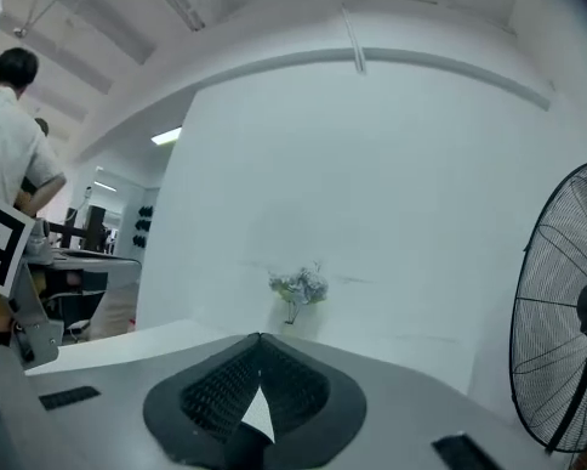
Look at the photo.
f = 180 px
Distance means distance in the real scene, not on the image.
spatial distance the point at (174, 265) to the point at (251, 388):
0.84 meters
the point at (126, 236) distance from viewpoint:
3.56 meters
the point at (187, 253) depth value:
0.73 meters
lens-to-point at (174, 265) distance:
0.73 meters
closer to camera (the point at (217, 202) vs the point at (251, 388)):
the point at (251, 388)
